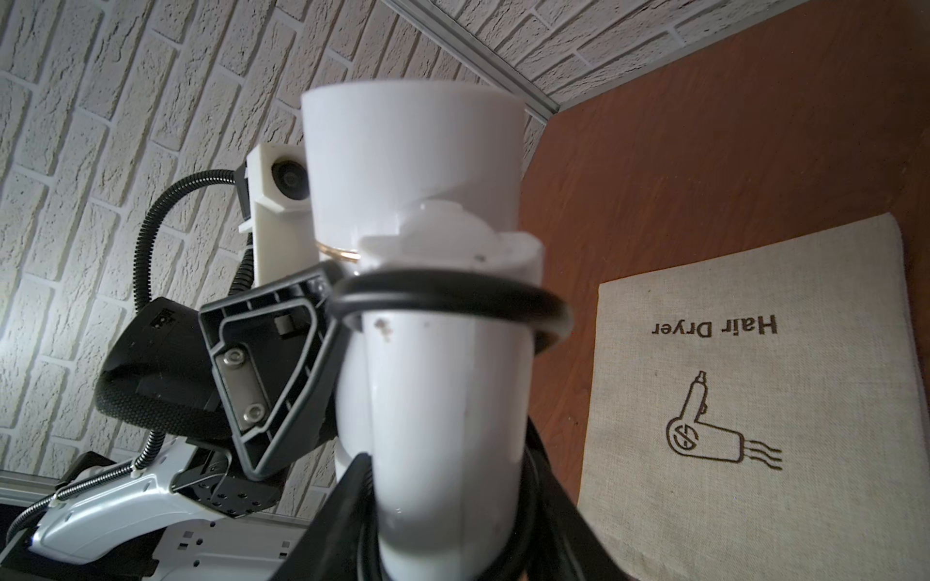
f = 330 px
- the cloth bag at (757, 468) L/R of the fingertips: right
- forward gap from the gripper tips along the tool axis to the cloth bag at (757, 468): 8 centimeters
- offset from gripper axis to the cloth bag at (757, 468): 20 centimeters right / 11 centimeters down
